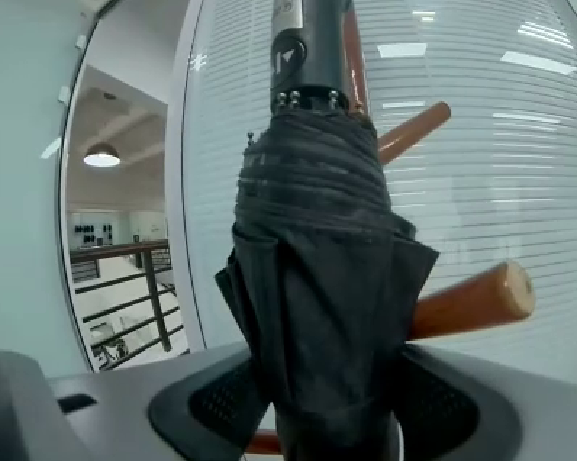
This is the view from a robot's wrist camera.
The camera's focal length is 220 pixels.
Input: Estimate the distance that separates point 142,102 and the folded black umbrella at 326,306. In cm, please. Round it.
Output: I get 233cm.
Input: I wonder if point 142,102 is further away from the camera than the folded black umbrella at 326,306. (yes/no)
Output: yes
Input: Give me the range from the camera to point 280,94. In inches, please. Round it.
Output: The depth is 4in.
